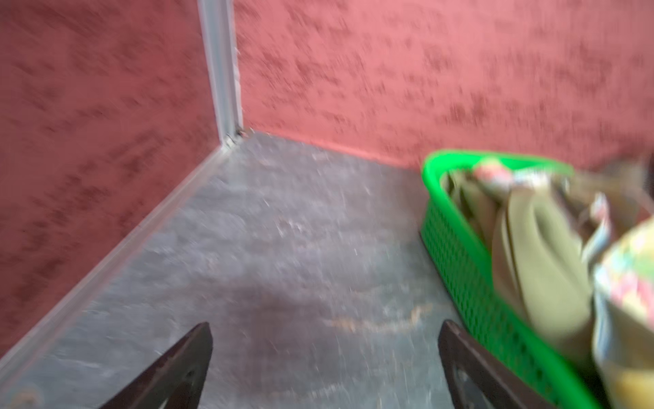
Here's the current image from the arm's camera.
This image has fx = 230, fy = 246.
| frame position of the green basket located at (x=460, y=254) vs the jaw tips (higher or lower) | higher |
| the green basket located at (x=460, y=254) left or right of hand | right |
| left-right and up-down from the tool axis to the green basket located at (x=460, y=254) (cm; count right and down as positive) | 14, 6 |
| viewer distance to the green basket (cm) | 24 |
